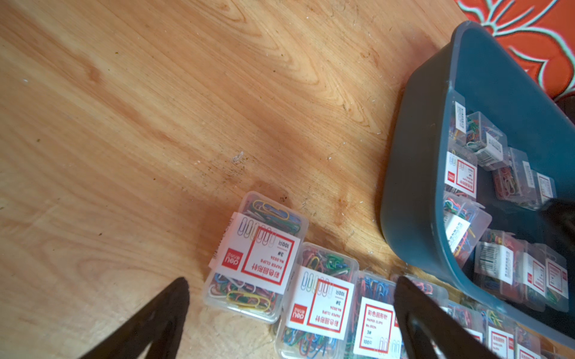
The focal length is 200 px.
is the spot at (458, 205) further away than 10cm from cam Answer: yes
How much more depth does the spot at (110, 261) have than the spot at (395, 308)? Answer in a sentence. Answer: The depth of the spot at (110, 261) exceeds that of the spot at (395, 308) by 2.7cm.
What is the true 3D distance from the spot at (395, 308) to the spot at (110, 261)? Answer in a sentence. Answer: The segment joining the spot at (395, 308) and the spot at (110, 261) has a length of 16.1cm.
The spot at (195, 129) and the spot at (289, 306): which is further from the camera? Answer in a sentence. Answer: Comparing the spot at (289, 306) and the spot at (195, 129), the more distant object is the spot at (195, 129).
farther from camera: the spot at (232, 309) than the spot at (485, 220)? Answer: no
